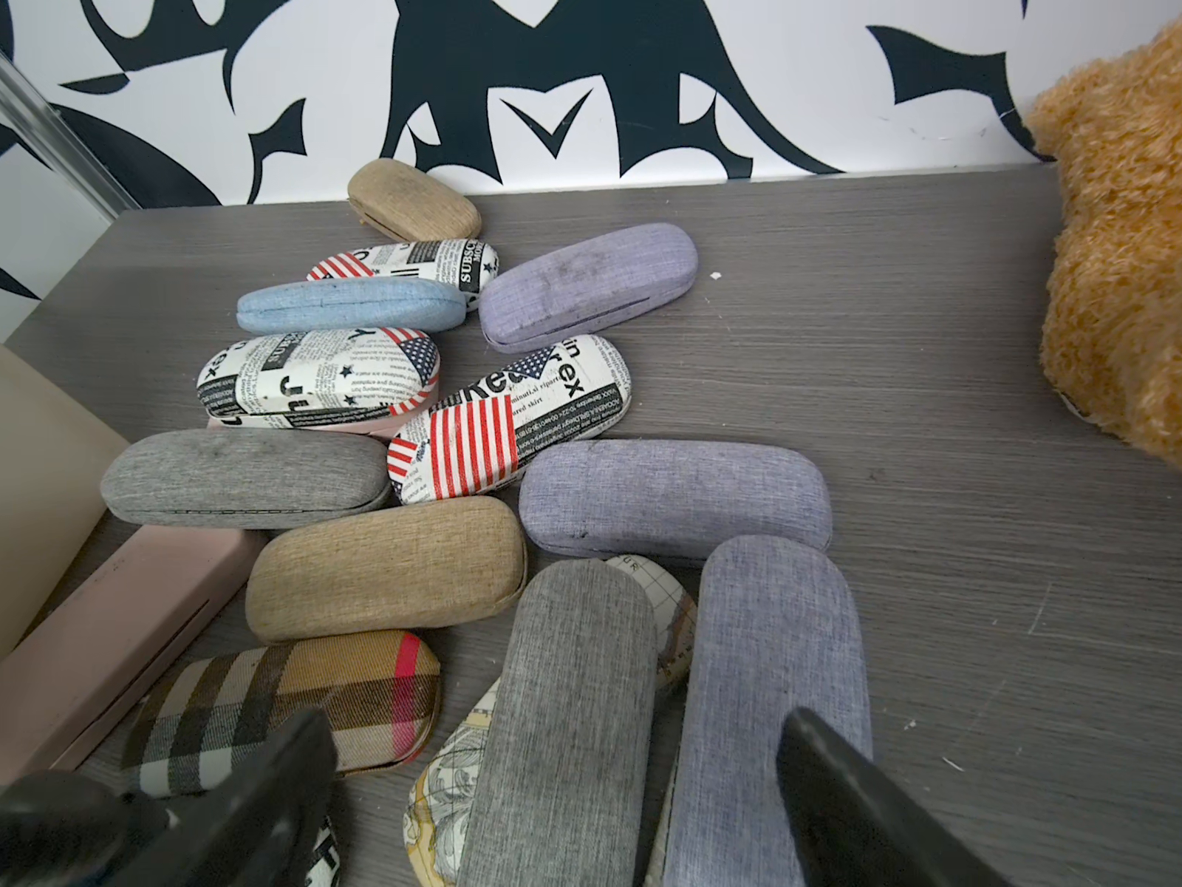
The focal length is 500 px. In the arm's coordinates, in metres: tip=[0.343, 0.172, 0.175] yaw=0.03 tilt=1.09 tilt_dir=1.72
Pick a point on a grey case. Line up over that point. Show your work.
Grey case: pixel (569, 692)
Spot straight below the gripper: (625, 770)
Gap right in the image ≈ -0.017 m
Gap up in the image ≈ 0.022 m
Image right, in the arm's axes = (cos(yaw), sin(yaw)) = (cos(0.03), sin(0.03)) = (1.000, 0.030)
Image up, in the arm's axes = (-sin(yaw), cos(yaw)) = (-0.030, 1.000)
Move = gap right × image right + gap up × image up = -0.017 × (1.000, 0.030) + 0.022 × (-0.030, 1.000) = (-0.018, 0.021) m
New position = tip + move = (0.343, 0.172) + (-0.018, 0.021) = (0.325, 0.193) m
Length of the move = √((-0.018)² + 0.021²) = 0.028 m
Already lined up (within 0.02 m)? 0.028 ≥ 0.02, so no
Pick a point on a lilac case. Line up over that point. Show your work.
Lilac case: pixel (769, 692)
Spot straight below the gripper: (625, 770)
Gap right in the image ≈ 0.052 m
Gap up in the image ≈ 0.020 m
Image right, in the arm's axes = (cos(yaw), sin(yaw)) = (cos(0.03), sin(0.03)) = (1.000, 0.030)
Image up, in the arm's axes = (-sin(yaw), cos(yaw)) = (-0.030, 1.000)
Move = gap right × image right + gap up × image up = 0.052 × (1.000, 0.030) + 0.020 × (-0.030, 1.000) = (0.051, 0.022) m
New position = tip + move = (0.343, 0.172) + (0.051, 0.022) = (0.394, 0.194) m
Length of the move = √(0.051² + 0.022²) = 0.056 m
Already lined up (within 0.02 m)? 0.056 ≥ 0.02, so no
